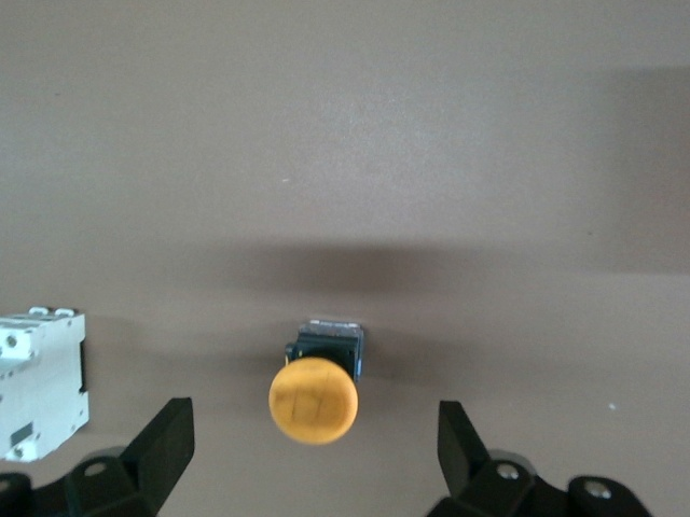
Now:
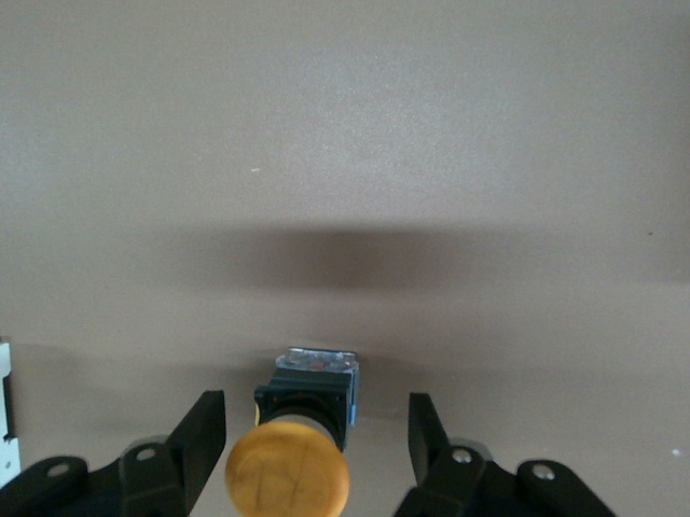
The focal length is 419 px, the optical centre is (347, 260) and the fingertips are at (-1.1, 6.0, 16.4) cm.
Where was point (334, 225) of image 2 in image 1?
[346, 224]
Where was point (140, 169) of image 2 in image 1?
[195, 178]
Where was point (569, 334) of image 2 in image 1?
[530, 313]
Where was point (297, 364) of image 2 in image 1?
[315, 330]
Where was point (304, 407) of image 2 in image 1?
[323, 354]
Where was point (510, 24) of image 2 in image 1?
[482, 73]
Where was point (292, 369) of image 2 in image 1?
[312, 334]
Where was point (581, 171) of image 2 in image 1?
[536, 185]
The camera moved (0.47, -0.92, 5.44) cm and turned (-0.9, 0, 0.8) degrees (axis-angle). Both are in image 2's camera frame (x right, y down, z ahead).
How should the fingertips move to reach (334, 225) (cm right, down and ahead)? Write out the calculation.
In image 1: (346, 224)
Lens distortion: small
With the camera's turn undone = (346, 224) rotated by (0.9, 0, -0.8) degrees = (345, 217)
Parallax in x = 345 - 334 = 11 px
Pixels from centre = 345 - 347 = -2 px
Depth = (focal length × move right - pixels from centre × move ahead) / parallax = (419 × 0.47 - (-2) × 5.44) / 11 = (196.93 - (-10.88)) / 11 = 207.81 / 11 = 18.9 cm
Right of the camera = (x - centre x) × depth / focal length = (334 - 347) × 18.9 / 419 = -0.6 cm
Down from the camera = (y - centre y) × depth / focal length = (225 - 260) × 18.9 / 419 = -1.6 cm
Offset = (right, down, depth) - fingertips = (-0.6, -1.6, 18.9) - (-1.1, 6.0, 16.4) = (0.5, -7.6, 2.5) cm
Between the fingers? no
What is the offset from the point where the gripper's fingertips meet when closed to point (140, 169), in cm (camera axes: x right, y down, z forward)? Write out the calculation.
In image 1: (195, 178)
Lens distortion: small
With the camera's turn undone = (195, 178) rotated by (0.9, 0, -0.8) degrees = (193, 173)
Parallax in x = 193 - 140 = 53 px
Pixels from centre = 193 - 347 = -154 px
Depth = (focal length × move right - pixels from centre × move ahead) / parallax = (419 × 0.47 - (-154) × 5.44) / 53 = (196.93 - (-837.76)) / 53 = 1034.69 / 53 = 19.5 cm
Right of the camera = (x - centre x) × depth / focal length = (140 - 347) × 19.5 / 419 = -9.6 cm
Down from the camera = (y - centre y) × depth / focal length = (169 - 260) × 19.5 / 419 = -4.2 cm
Offset = (right, down, depth) - fingertips = (-9.6, -4.2, 19.5) - (-1.1, 6.0, 16.4) = (-8.5, -10.2, 3.1) cm
Between the fingers? no
